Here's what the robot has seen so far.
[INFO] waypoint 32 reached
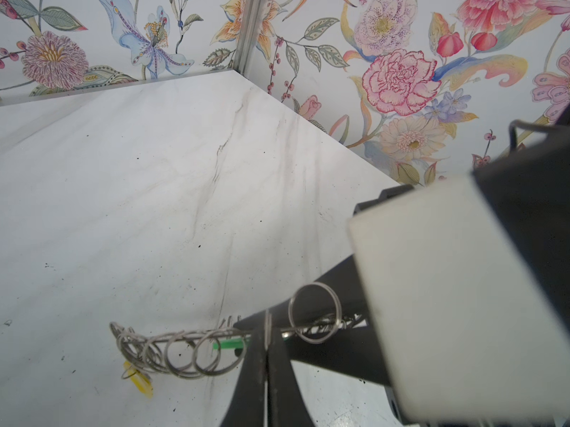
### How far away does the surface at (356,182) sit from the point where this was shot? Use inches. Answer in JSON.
{"answer_in": 20.5}

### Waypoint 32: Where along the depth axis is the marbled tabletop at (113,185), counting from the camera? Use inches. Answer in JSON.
{"answer_in": 11.4}

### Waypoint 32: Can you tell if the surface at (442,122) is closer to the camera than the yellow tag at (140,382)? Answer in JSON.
{"answer": false}

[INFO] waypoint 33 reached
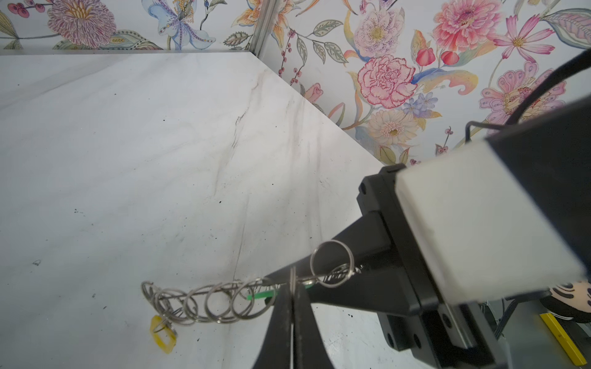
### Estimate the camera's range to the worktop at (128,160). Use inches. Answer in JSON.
{"answer_in": 10.5}

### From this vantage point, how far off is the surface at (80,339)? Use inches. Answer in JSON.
{"answer_in": 6.4}

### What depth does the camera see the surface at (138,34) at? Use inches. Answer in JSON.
{"answer_in": 16.8}

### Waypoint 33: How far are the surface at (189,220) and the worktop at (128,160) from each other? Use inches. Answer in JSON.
{"answer_in": 4.3}

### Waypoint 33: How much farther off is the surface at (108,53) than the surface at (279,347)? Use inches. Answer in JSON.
{"answer_in": 13.0}

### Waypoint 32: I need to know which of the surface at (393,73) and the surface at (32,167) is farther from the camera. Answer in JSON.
{"answer": "surface at (393,73)"}

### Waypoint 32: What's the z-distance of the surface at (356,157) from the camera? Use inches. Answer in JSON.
{"answer_in": 23.5}

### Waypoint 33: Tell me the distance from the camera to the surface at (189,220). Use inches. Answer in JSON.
{"answer_in": 10.1}

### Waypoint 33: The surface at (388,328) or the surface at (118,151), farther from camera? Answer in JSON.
{"answer": "surface at (118,151)"}

